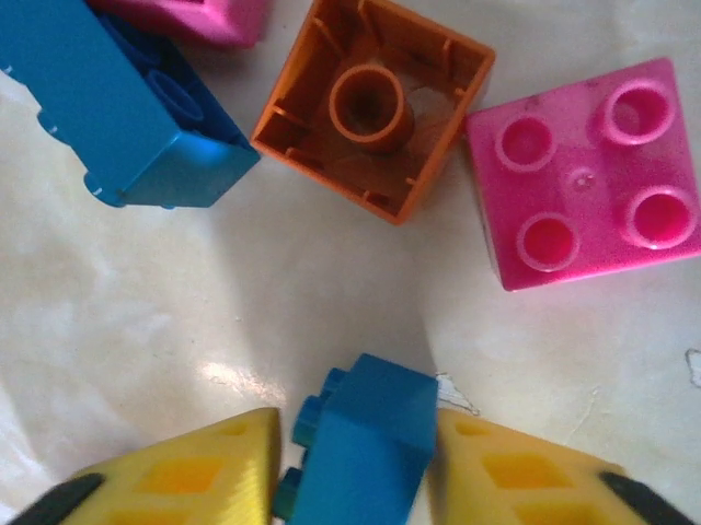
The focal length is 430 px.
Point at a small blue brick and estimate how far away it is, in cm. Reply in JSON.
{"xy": [372, 420], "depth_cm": 7.4}
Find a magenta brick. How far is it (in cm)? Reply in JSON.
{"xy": [586, 176], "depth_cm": 6.7}
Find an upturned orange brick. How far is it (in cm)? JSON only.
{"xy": [372, 104], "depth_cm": 8.7}
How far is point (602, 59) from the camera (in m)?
0.084
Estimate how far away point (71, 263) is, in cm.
12.0
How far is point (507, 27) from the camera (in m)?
0.087
